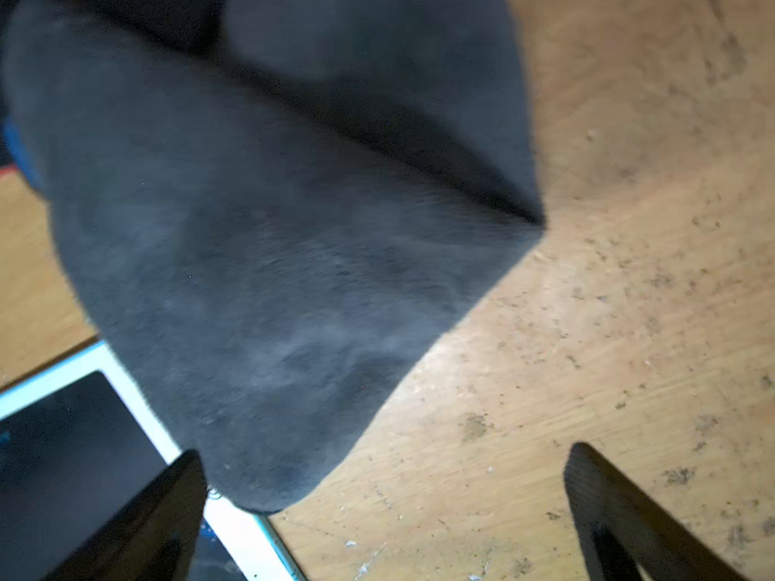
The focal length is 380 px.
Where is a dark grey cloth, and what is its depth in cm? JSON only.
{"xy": [379, 163], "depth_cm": 13.1}
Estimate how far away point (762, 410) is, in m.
0.158
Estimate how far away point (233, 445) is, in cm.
16.4
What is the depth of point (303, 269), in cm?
13.5
